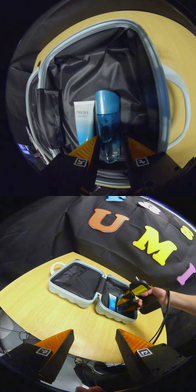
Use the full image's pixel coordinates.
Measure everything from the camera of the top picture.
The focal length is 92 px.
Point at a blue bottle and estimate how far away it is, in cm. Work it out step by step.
Position in the image: (108, 117)
Opposite edges: (97, 127), (121, 125)
Apparent size = sqrt((121 - 97)**2 + (127 - 125)**2) = 24 px
True size ~ 3.6 cm
Depth = focal length * true size / apparent size = 92 * 3.6 / 24 = 13.8 cm
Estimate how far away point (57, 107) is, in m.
0.213
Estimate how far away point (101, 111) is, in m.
0.128
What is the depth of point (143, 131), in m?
0.138
